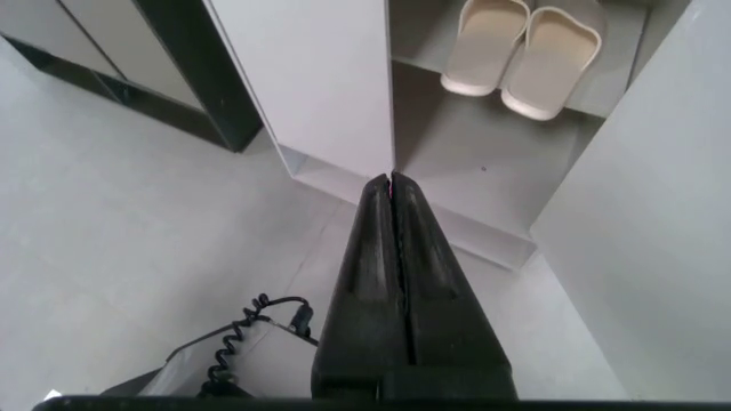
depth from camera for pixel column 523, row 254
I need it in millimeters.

approximately 721 mm

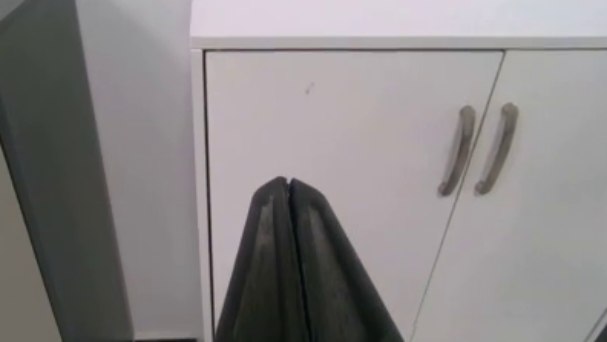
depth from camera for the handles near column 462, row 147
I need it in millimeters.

approximately 478 mm

